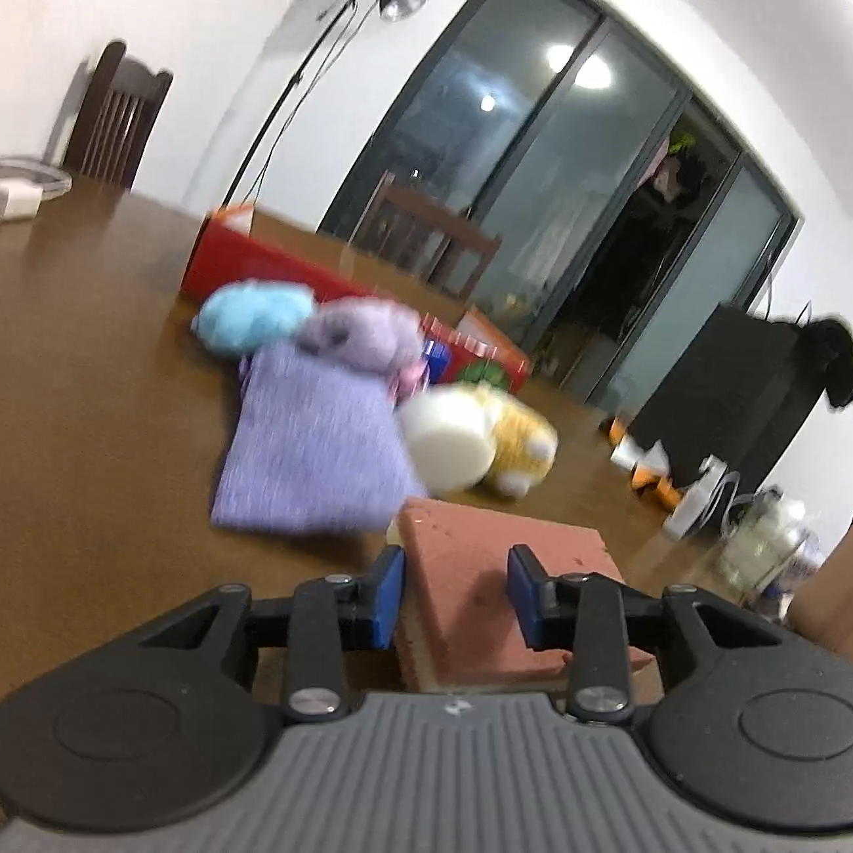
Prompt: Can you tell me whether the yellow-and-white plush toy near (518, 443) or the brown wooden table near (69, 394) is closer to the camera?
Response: brown wooden table

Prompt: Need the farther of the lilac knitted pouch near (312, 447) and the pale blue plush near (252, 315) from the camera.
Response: pale blue plush

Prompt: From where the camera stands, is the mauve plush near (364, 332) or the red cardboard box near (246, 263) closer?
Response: mauve plush

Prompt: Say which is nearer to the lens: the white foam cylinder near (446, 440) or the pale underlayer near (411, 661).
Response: pale underlayer

